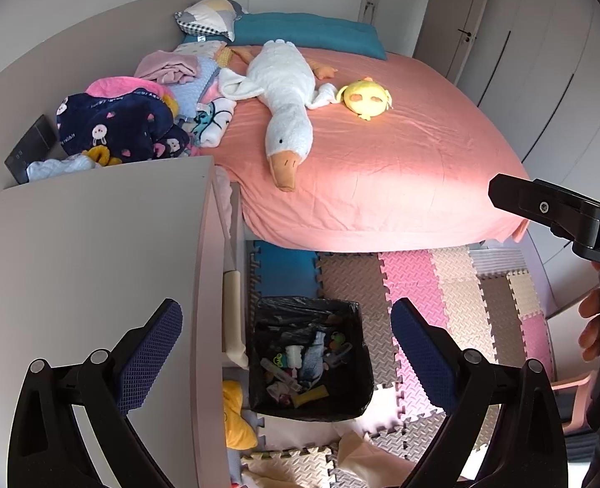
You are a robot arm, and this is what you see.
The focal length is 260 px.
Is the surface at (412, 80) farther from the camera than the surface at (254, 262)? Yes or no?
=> yes
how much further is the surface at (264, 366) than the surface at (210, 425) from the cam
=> The extra depth of the surface at (264, 366) over the surface at (210, 425) is 0.604 m.
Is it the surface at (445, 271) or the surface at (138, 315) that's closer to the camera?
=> Checking the surface at (445, 271) against the surface at (138, 315), the one with less depth is the surface at (138, 315).
